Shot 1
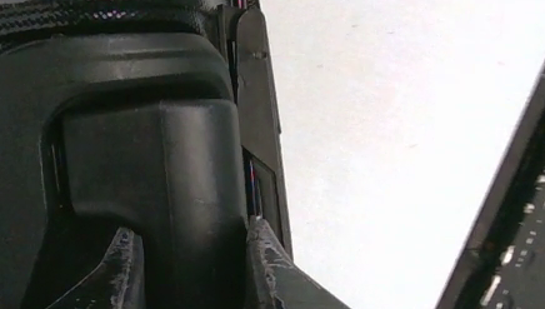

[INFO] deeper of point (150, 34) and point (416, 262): Point (416, 262).
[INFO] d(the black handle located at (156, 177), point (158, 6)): 40 mm.
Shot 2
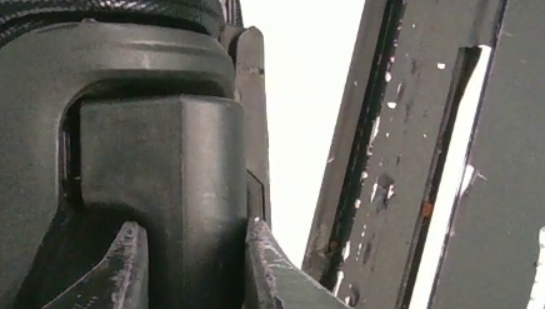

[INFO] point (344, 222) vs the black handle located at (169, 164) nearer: The black handle located at (169, 164).
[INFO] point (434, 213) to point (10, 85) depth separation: 231 mm.
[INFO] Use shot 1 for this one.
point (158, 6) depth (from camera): 124 mm.
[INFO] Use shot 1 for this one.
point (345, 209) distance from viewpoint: 335 mm.
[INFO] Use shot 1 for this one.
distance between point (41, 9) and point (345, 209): 249 mm.
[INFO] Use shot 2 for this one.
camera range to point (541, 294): 352 mm.
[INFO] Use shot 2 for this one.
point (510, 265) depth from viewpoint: 350 mm.
